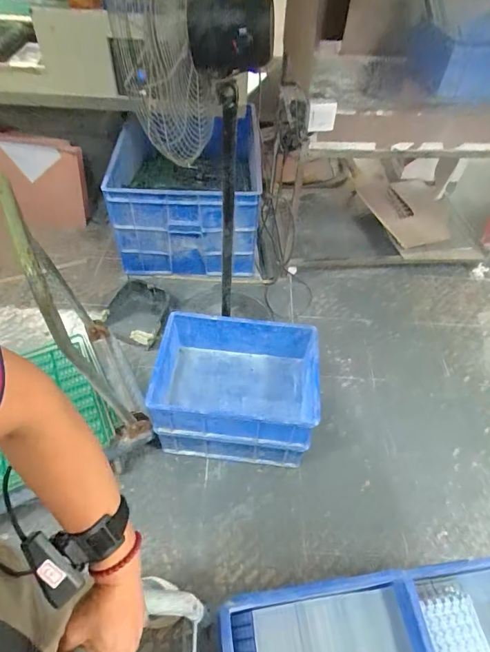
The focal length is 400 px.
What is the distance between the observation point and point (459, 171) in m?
2.299

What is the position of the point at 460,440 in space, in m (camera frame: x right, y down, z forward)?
(0.781, 0.414, 1.446)

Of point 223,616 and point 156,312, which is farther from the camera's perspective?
point 156,312

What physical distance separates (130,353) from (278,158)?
44.38 inches

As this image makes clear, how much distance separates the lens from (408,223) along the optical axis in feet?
6.799

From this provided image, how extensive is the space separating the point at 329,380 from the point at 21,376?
4.444ft

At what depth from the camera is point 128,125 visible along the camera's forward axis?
5.745 feet

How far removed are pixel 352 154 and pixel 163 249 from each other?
87.3 cm

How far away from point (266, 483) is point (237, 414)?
33.7 cm

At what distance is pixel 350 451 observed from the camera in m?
1.388

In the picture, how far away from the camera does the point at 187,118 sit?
1006 mm

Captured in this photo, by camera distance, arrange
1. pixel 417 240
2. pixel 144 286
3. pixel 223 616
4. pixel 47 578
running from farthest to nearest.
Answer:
1. pixel 417 240
2. pixel 144 286
3. pixel 223 616
4. pixel 47 578

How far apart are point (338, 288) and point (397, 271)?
31.7 cm

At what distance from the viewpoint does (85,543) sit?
1.281ft

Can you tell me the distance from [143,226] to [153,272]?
267mm

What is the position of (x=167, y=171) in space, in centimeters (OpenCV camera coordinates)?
(-39.3, -78.0, 201.9)

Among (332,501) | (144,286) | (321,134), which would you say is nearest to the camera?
(332,501)

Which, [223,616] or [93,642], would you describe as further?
[223,616]

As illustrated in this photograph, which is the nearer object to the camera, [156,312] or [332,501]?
[332,501]

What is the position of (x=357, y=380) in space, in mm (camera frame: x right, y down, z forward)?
(449, 216, 1588)

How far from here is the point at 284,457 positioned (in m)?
1.281

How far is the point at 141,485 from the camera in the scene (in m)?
1.287

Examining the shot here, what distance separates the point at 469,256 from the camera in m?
2.068
